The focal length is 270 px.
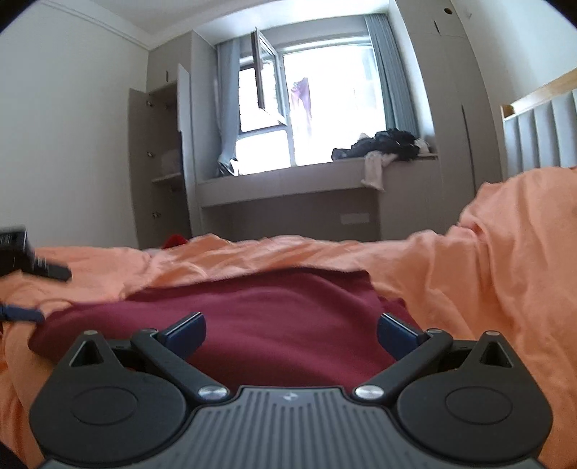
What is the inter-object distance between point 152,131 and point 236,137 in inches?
33.39

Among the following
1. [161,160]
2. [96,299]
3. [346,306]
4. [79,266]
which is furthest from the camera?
[161,160]

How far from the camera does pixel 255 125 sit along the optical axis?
8.348 feet

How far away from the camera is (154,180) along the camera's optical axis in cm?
215.7

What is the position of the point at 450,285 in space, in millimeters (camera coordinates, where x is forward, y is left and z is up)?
(306, -211, -47)

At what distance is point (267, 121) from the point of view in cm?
252.2

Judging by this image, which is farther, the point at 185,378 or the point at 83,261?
the point at 83,261

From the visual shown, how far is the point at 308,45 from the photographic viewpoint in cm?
218.3

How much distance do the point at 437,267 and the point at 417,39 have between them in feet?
6.998

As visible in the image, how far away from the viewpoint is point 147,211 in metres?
2.149

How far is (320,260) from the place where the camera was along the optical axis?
57.9cm

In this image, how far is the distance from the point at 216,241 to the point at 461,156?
5.705ft

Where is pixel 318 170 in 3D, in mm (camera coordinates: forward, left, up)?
(1833, -198, 564)

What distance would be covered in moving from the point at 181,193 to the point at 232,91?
3.862ft

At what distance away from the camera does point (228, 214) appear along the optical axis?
248.1 centimetres

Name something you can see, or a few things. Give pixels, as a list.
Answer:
- grey window ledge (289, 180)
- grey padded headboard (541, 134)

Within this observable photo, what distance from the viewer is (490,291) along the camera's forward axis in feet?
0.910
